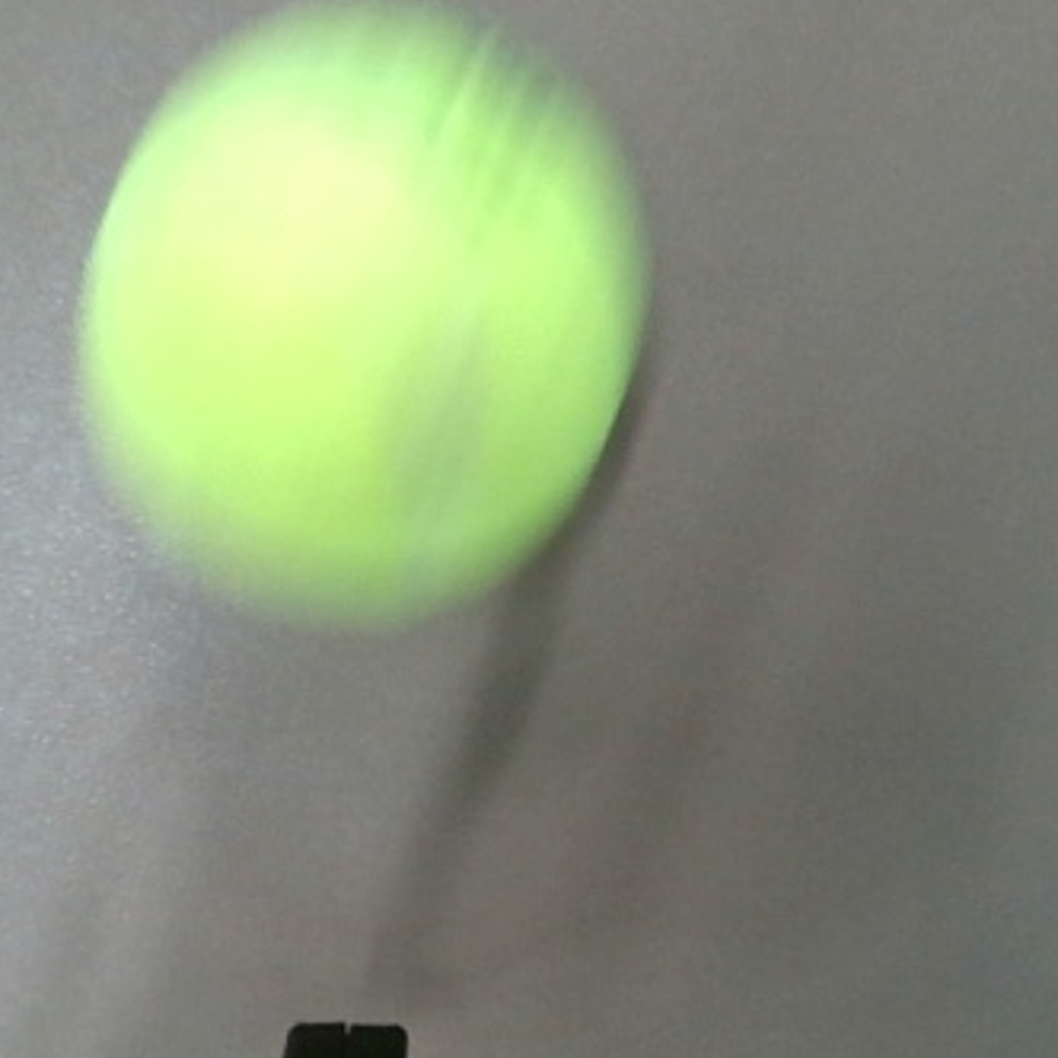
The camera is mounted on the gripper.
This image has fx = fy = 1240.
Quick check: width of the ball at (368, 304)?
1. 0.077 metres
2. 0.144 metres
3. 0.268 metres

1.

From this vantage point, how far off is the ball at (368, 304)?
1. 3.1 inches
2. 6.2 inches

2.

